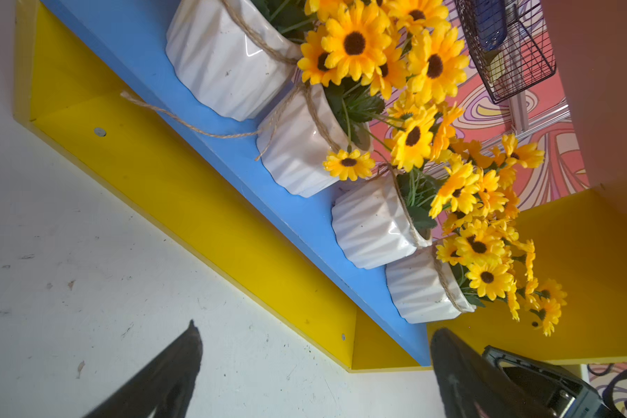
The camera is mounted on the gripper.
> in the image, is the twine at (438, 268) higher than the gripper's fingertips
Yes.
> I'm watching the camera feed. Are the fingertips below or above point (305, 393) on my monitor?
Above.
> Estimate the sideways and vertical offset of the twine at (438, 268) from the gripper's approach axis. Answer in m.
0.141 meters right and 0.092 meters down.
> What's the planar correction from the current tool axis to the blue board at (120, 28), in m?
0.131 meters left and 0.117 meters up.
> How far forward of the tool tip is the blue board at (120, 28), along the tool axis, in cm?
13.0 centimeters.
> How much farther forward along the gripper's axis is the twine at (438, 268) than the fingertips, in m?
0.148 meters.
